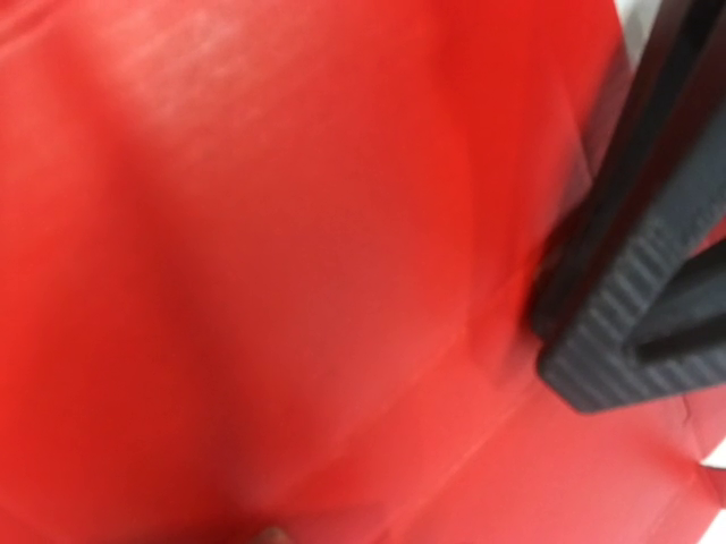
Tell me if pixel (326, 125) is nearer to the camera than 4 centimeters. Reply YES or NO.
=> NO.
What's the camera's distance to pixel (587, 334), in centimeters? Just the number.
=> 8.9
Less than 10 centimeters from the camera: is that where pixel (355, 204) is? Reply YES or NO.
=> YES.
